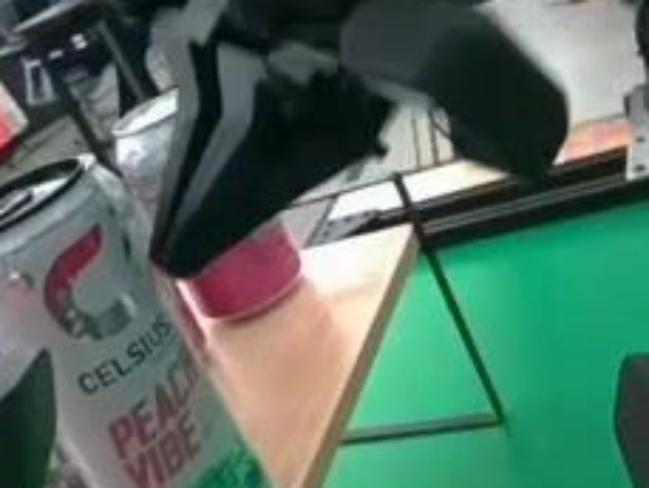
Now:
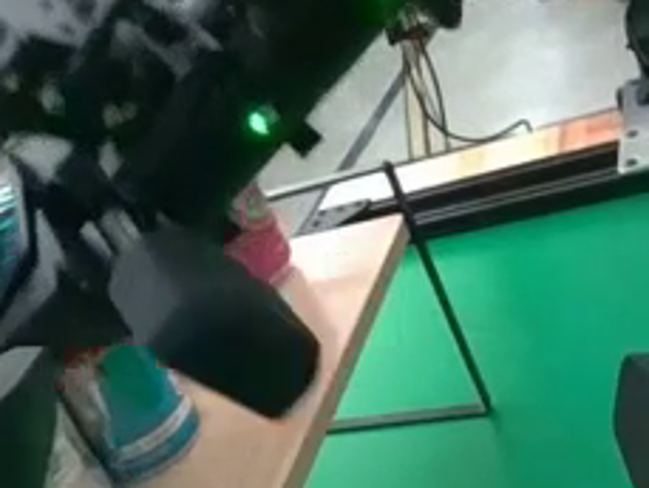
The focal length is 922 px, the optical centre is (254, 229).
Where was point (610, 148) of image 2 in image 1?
[619, 154]
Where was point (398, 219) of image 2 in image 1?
[407, 229]
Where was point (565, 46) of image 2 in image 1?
[570, 53]
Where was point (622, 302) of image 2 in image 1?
[633, 308]
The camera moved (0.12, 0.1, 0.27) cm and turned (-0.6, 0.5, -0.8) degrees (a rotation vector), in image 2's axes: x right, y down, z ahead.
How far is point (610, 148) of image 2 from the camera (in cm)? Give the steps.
Match in image 1: (619, 154)
Lens distortion: small
Without the rotation = (619, 154) rotated by (0.6, -0.5, 0.8) degrees = (611, 150)
Shift in y = 150 - 148 = 2 px, too small to triangulate
Estimated depth ≈ 76.9 cm
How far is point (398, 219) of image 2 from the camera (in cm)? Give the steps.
Match in image 1: (407, 229)
Lens distortion: small
Without the rotation = (407, 229) rotated by (0.6, -0.5, 0.8) degrees = (399, 221)
Shift in y = 221 - 219 = 2 px, too small to triangulate
Estimated depth ≈ 51.7 cm
